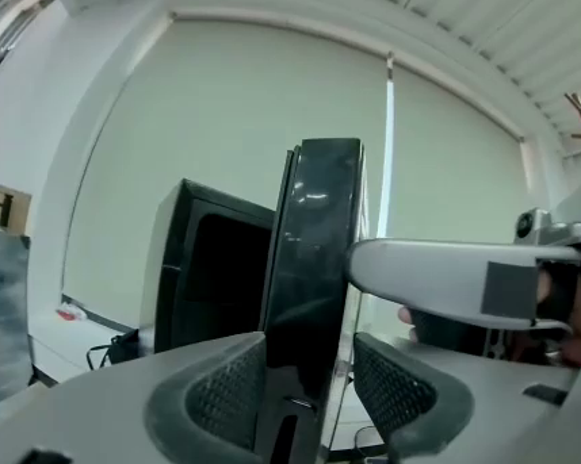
The spot at pixel (446,117) appears at a camera distance of 47 inches.
The spot at pixel (340,313) appears at a camera distance of 4 inches.
The spot at pixel (377,305) appears at a camera distance of 39 inches.
The spot at pixel (383,76) appears at a camera distance of 46 inches.
The spot at pixel (305,91) appears at a camera distance of 43 inches.
The spot at pixel (318,134) appears at a camera distance of 42 inches.
The distance of the spot at pixel (383,76) from the spot at pixel (385,329) is about 66 inches.
